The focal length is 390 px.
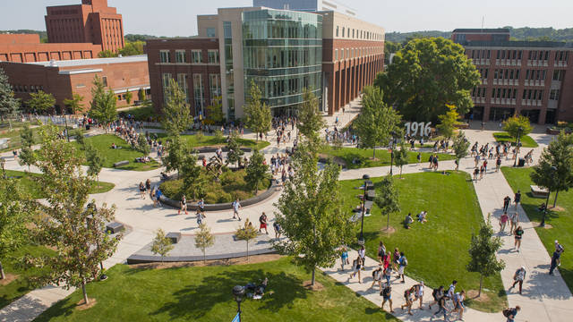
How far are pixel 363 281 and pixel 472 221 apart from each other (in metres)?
10.9

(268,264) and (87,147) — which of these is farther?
(87,147)

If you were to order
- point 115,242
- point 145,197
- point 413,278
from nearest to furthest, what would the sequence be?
point 115,242 → point 413,278 → point 145,197

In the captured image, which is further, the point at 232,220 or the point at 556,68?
the point at 556,68

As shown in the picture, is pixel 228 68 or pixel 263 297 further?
pixel 228 68

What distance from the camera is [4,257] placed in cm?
1712

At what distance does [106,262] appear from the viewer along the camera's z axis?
20609 millimetres

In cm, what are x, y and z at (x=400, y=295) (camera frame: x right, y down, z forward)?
(534, 630, 1825)

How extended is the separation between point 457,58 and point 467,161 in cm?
2120

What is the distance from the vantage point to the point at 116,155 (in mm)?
41500

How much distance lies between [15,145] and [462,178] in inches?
1932

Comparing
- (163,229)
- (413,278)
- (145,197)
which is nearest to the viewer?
(413,278)

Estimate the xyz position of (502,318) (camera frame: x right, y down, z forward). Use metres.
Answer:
(9.21, 6.73, 16.62)

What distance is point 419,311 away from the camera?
55.8 ft

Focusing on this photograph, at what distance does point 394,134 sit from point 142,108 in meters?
53.4

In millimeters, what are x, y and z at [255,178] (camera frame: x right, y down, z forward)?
(-2318, 1310, 29281)

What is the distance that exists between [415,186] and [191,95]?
4027 centimetres

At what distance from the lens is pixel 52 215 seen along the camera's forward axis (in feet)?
49.1

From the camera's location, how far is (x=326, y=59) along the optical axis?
63750 millimetres

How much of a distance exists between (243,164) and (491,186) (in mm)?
21442

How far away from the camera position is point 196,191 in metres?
28.4

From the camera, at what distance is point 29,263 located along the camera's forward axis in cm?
1516

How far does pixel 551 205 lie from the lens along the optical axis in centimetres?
2827
